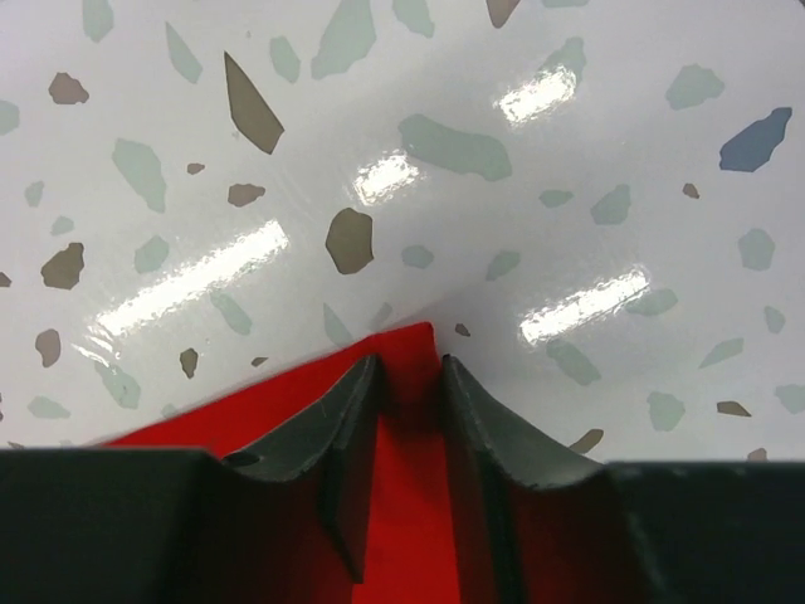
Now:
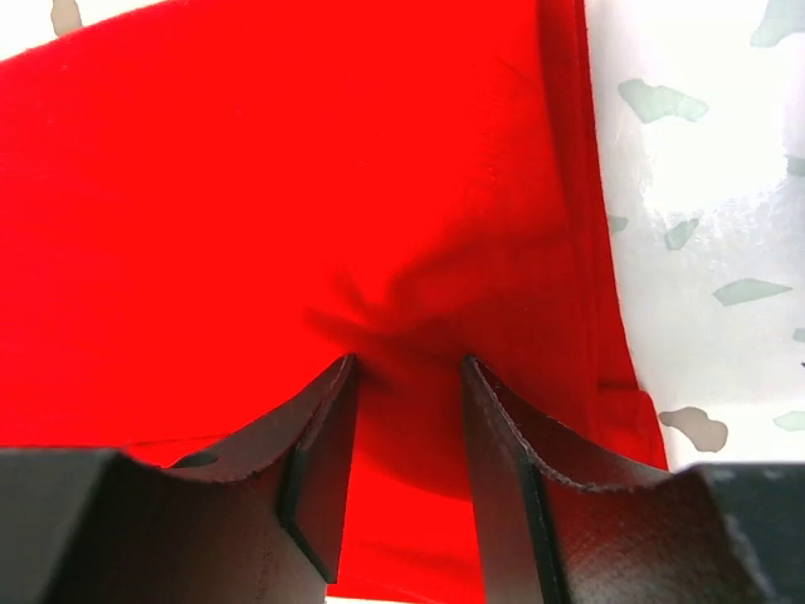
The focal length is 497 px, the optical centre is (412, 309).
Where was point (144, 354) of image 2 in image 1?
out of view
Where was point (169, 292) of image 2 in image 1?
out of view
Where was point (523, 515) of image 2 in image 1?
on the gripper
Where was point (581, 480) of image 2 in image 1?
on the gripper
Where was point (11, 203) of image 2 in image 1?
out of view
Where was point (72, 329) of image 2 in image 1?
out of view
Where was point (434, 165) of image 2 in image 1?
out of view
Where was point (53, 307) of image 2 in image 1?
out of view
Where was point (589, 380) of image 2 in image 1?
out of view
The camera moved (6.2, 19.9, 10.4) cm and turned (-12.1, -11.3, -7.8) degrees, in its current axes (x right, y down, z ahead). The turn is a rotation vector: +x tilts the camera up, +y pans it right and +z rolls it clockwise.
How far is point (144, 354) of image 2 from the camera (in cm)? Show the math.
In image 1: out of view, so can't triangulate
Estimated depth ≈ 17.7 cm
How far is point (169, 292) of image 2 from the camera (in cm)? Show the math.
In image 1: out of view, so can't triangulate
Estimated depth ≈ 16.3 cm
